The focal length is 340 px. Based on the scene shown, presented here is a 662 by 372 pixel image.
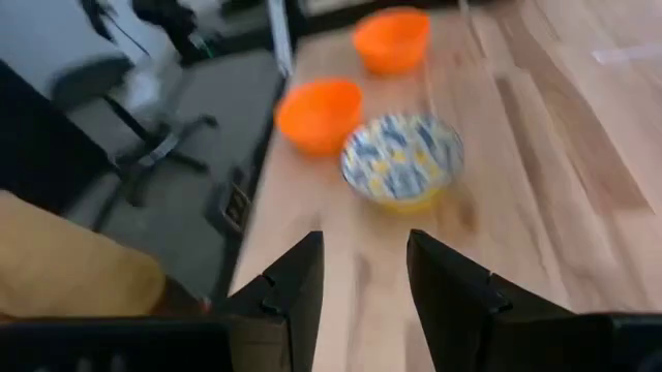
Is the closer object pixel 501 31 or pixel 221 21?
pixel 501 31

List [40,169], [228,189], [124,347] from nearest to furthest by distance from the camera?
[124,347]
[228,189]
[40,169]

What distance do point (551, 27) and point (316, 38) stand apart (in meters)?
0.408

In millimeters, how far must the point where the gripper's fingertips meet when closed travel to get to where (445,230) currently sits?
246

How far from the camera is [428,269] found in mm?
84

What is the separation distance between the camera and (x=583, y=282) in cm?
27.1

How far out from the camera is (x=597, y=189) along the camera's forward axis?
31.7 centimetres

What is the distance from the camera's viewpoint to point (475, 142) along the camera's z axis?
0.394 meters

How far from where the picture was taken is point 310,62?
2.023 feet

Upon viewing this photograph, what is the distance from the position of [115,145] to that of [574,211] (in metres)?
2.407

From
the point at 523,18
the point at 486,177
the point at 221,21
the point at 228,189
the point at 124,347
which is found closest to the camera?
the point at 124,347

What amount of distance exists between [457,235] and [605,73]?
290mm

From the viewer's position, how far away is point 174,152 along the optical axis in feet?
6.543

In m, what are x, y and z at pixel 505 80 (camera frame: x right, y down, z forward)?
(0.223, -0.142, 0.448)

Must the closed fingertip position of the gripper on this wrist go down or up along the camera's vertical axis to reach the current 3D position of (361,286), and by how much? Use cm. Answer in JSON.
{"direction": "down", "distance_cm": 7.8}

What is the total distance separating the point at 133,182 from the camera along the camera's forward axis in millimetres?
1936

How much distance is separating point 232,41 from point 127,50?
1421 millimetres

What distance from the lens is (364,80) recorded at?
1.753ft

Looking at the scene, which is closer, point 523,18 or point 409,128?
point 409,128

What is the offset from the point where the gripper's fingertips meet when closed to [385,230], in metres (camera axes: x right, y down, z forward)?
(0.038, 0.029, 0.243)

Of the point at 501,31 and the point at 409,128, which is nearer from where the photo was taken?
the point at 409,128

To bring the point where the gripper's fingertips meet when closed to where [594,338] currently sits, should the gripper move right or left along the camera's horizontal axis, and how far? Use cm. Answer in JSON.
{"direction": "right", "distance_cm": 1.9}

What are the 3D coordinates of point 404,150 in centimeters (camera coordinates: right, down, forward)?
(7.6, -4.1, 38.6)

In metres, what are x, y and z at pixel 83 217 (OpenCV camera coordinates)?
(-1.461, 0.181, 1.898)

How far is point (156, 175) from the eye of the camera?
196.1 cm

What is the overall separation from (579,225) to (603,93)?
192 mm

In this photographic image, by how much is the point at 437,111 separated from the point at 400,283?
9.55 inches
